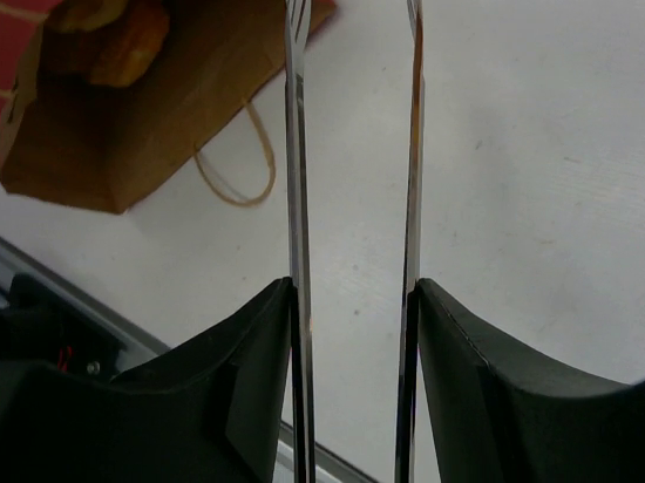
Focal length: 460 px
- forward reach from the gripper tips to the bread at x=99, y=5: 33 cm
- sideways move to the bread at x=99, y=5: 24 cm to the left
